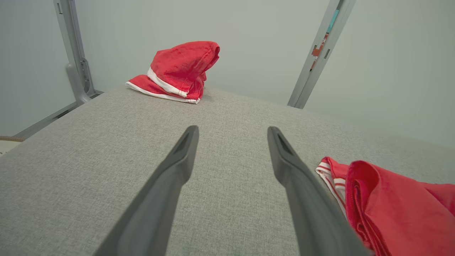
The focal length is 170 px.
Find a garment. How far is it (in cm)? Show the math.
Position in the image: (172, 81)
Edge pixels: (167, 99), (176, 45)
Apparent size = sqrt((176 - 167)**2 + (99 - 45)**2) = 55 px
Physical size ~ 11.1 cm
Depth = focal length * physical size / apparent size = 170 * 11.1 / 55 = 34.3 cm
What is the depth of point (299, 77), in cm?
70.3
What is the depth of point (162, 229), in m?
0.062
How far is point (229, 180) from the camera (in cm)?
22.4
